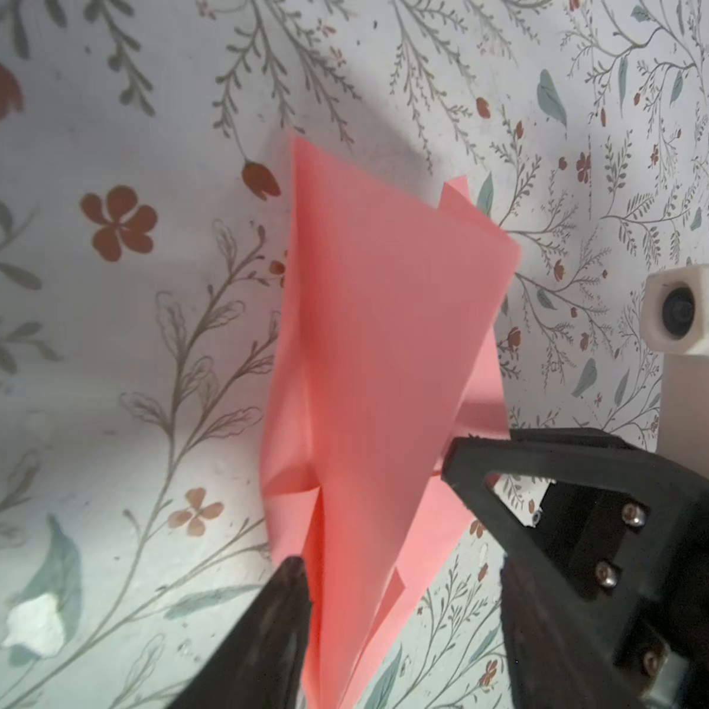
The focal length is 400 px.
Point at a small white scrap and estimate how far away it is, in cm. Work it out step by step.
Location: (35, 619)
Opposite edges: (31, 652), (42, 593)
Size in pixels = √((42 - 31)² + (652 - 593)²) = 60 px
Physical size ≈ 1.4 cm
Depth = focal length · physical size / size in pixels = 400 · 1.4 / 60 = 9.3 cm
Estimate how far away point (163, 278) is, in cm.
10.8
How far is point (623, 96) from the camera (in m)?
0.256
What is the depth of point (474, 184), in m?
0.179
